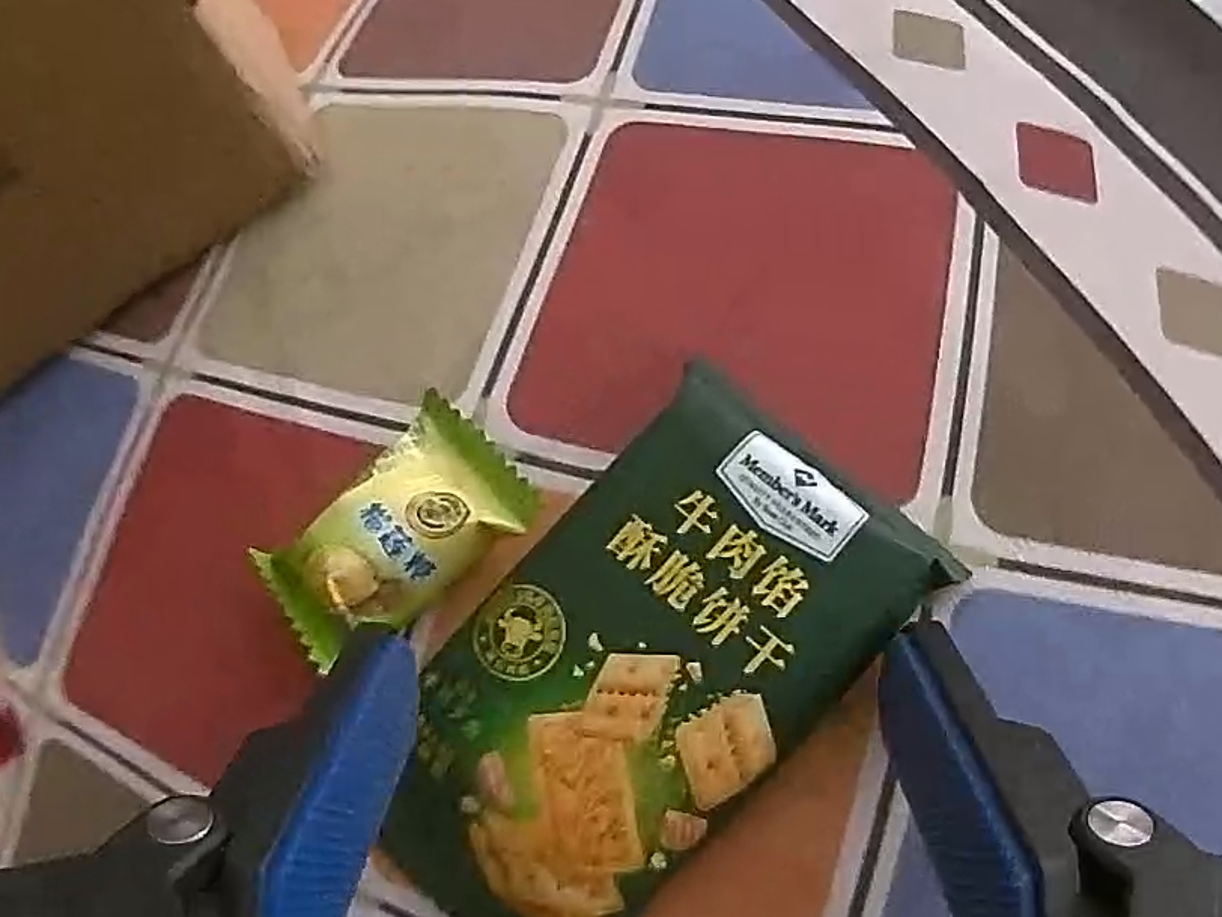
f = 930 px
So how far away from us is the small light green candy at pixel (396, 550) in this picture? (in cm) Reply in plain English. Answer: Estimated at 13.0 centimetres.
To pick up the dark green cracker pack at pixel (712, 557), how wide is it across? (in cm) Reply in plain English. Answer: Somewhere near 4.4 centimetres.
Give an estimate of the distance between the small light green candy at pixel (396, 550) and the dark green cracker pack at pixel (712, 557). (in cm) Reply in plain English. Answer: The distance is about 4.6 centimetres.
